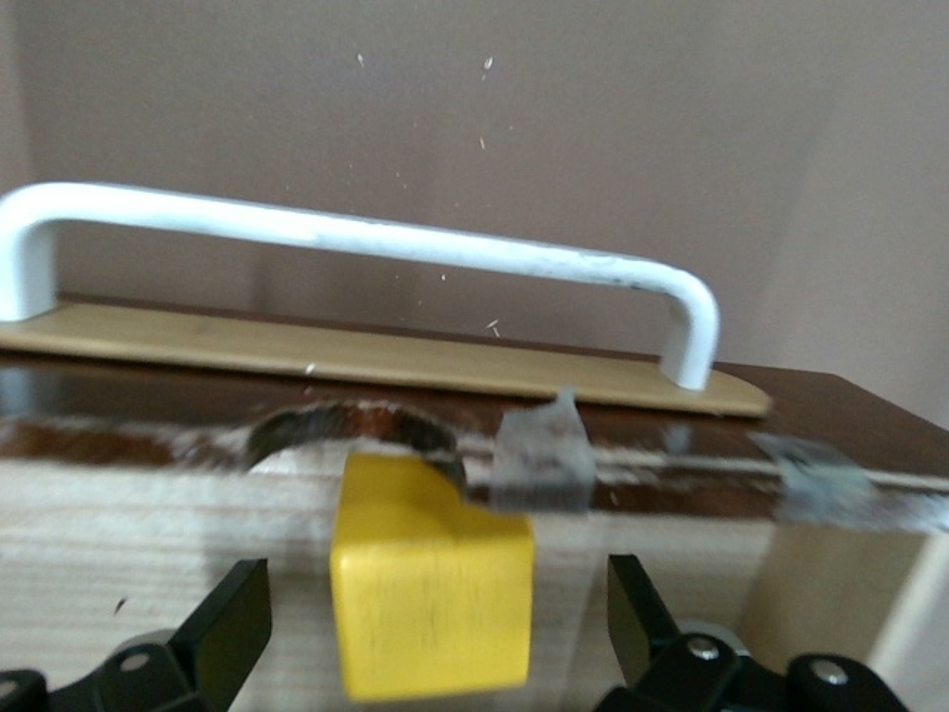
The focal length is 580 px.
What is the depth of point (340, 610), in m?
0.132
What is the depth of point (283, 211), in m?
0.115
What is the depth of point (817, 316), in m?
0.315
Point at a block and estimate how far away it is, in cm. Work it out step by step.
Position in the image: (432, 597)
Edges: (331, 577), (533, 577)
Size in the image = 533 - 331 = 202 px
Real size ~ 4.7 cm
Distance = focal length * real size / size in the image = 580 * 4.7 / 202 = 13.5 cm
